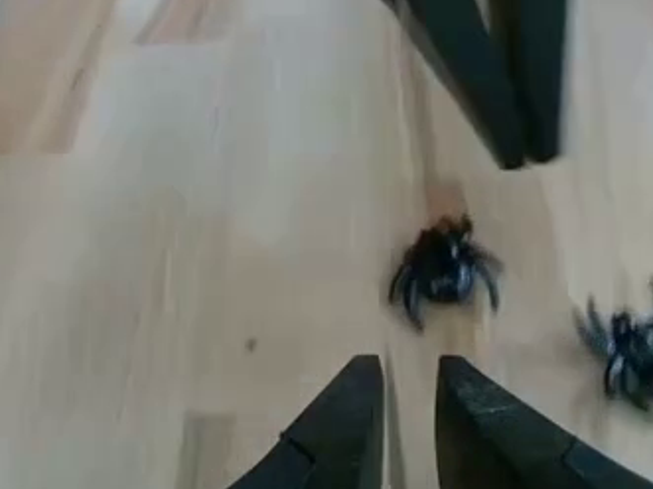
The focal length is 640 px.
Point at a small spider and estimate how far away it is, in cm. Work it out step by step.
Position in the image: (444, 271)
Edge pixels: (400, 311), (485, 250)
Span in the image = √((485 − 400)² + (311 − 250)²) = 105 px
True span ≈ 2.6 cm
Depth = focal length × true span / span in the image = 640 × 2.6 / 105 = 15.8 cm
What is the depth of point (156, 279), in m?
0.156
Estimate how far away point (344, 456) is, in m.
0.070
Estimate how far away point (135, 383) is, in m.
0.141
